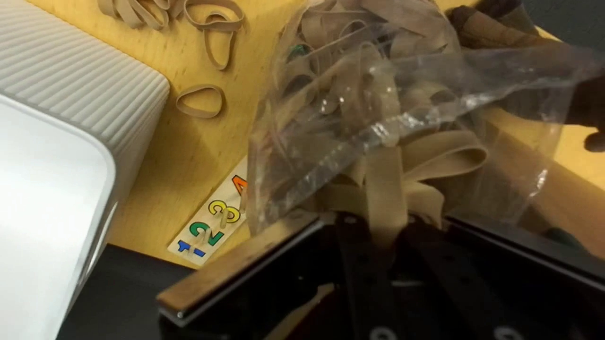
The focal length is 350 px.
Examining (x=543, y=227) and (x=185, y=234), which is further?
(x=185, y=234)

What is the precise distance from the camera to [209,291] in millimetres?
89

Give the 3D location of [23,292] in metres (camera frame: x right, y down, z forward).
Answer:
(-0.312, 0.137, 0.389)

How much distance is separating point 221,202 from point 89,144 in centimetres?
21.6

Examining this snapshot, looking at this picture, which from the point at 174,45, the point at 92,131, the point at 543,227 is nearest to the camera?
the point at 543,227

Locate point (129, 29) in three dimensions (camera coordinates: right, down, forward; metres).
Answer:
(-0.164, -0.135, 0.330)

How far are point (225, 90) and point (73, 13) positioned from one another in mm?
152

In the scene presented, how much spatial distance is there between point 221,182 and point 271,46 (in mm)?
172

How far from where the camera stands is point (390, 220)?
12.4 cm

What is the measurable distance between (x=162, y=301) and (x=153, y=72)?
30.6 centimetres

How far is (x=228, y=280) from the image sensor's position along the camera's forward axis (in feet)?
0.307

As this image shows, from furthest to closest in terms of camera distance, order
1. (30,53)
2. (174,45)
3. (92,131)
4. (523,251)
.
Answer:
(174,45) > (30,53) > (92,131) > (523,251)

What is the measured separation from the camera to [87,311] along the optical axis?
0.532m

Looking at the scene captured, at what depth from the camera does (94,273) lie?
19.59 inches

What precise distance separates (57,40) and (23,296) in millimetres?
289

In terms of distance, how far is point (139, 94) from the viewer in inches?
11.55

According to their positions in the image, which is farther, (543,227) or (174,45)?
(174,45)

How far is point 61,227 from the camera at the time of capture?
35.6cm

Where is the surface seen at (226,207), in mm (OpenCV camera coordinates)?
(-94, 45, 430)

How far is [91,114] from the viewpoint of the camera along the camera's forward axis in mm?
237

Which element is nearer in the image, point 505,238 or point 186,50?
point 505,238

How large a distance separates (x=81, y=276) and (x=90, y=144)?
146mm

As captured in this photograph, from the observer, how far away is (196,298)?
3.40 inches
